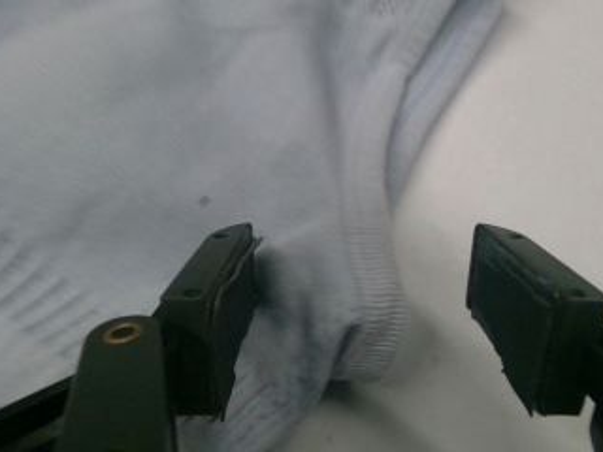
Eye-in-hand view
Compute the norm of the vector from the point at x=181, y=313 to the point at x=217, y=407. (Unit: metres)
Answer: It comes to 0.017 m.
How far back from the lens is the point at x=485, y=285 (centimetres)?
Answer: Depth: 8.8 cm.
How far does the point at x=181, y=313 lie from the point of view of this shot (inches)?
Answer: Around 2.7 in.
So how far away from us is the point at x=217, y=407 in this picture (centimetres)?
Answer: The point at x=217, y=407 sits about 7.0 cm away.
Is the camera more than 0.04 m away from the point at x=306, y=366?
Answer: Yep
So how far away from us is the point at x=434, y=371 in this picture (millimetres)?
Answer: 114 mm.
